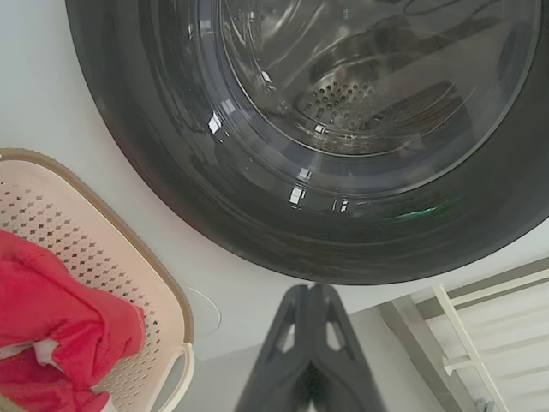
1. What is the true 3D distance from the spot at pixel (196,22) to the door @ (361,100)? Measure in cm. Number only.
17.3
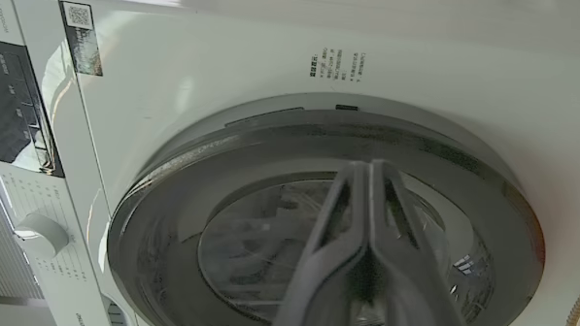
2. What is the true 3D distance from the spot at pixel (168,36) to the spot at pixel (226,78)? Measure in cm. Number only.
5.8
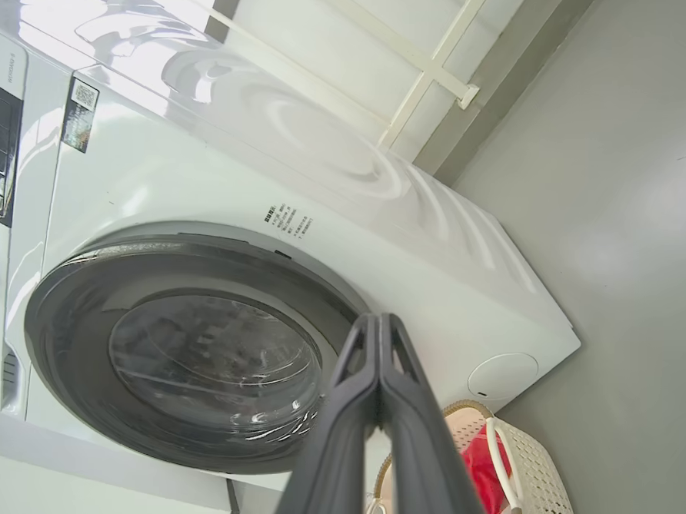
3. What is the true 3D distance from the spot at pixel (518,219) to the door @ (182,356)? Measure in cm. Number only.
68.9
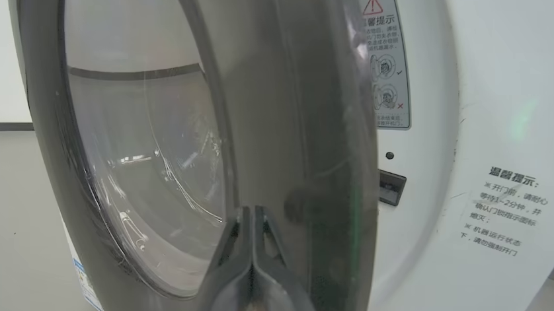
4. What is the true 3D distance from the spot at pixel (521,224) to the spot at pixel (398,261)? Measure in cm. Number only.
7.9
